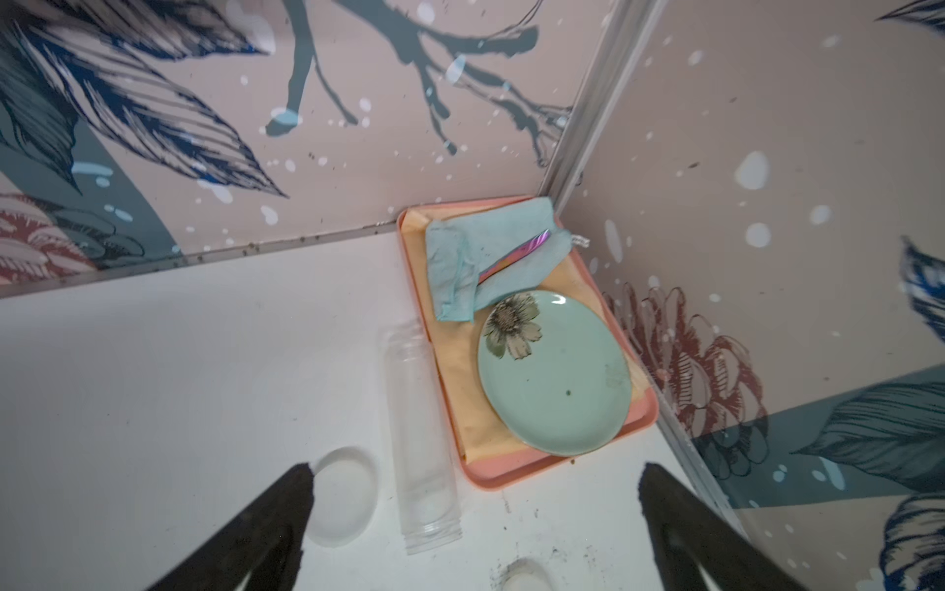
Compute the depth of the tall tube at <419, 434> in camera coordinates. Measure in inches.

14 inches

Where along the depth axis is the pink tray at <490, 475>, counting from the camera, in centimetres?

35 centimetres

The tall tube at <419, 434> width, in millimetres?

61 millimetres

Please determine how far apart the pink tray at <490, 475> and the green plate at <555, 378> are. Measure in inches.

5 inches

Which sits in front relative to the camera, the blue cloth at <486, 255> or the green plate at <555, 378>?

the green plate

